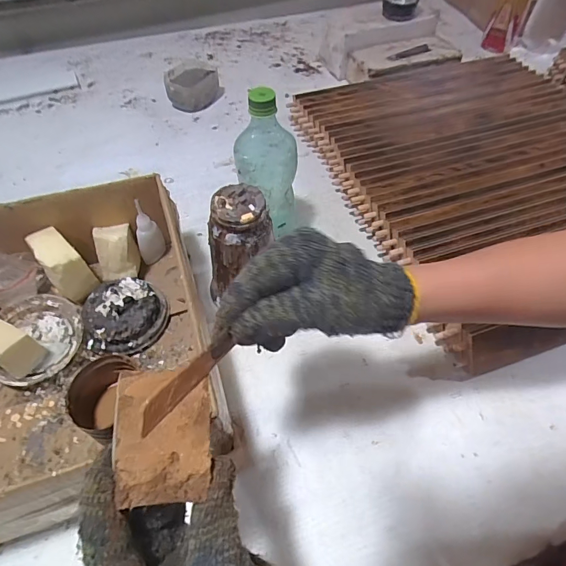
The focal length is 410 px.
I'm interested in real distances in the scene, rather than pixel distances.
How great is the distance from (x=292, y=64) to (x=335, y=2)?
1.174ft

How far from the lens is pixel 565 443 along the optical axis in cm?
41.8

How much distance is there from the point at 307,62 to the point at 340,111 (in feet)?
1.005

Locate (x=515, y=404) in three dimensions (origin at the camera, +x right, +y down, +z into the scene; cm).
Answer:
(25.4, 13.3, 44.3)

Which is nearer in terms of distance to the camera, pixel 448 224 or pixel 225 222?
pixel 225 222

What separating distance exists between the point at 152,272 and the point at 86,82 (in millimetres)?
577

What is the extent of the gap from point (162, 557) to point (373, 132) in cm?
62.6

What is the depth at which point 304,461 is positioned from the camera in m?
0.408

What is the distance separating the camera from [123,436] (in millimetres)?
215

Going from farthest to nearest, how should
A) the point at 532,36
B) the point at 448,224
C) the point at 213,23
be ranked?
the point at 213,23 > the point at 532,36 > the point at 448,224

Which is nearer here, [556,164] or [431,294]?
[431,294]

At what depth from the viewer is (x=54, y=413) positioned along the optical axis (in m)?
0.430

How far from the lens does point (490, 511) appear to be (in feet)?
1.256

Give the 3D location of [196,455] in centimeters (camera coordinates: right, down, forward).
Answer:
(-4.8, 9.5, 22.4)

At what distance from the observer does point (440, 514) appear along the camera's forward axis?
38.0cm

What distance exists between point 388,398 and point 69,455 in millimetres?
335

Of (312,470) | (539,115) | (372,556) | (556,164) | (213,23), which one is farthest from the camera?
(213,23)

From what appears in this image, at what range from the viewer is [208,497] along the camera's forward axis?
0.721 feet

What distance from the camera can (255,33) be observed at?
3.301ft

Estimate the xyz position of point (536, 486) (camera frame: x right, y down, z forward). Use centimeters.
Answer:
(24.9, 19.9, 39.8)

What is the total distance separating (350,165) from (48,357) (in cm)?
47.5

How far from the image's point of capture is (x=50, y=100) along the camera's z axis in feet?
2.722

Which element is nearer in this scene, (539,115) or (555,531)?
(555,531)
